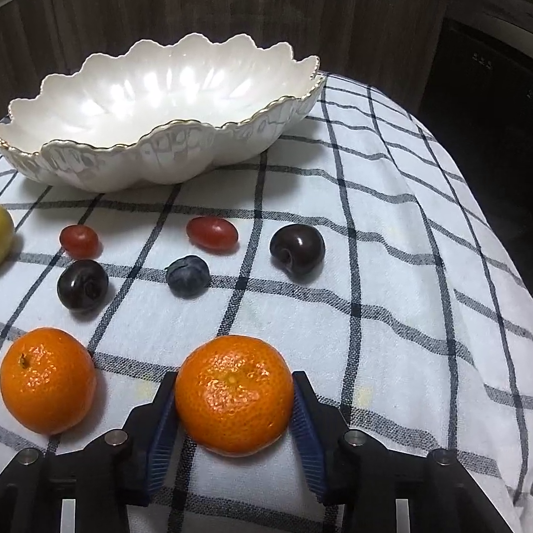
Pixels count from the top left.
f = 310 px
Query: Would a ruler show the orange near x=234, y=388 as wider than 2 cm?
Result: yes
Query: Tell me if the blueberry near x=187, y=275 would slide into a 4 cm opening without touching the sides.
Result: yes
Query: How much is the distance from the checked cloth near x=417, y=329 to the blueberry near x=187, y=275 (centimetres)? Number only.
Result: 12.0
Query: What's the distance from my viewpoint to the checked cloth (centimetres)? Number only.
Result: 13.7
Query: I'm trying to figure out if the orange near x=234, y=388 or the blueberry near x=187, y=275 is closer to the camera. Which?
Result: orange
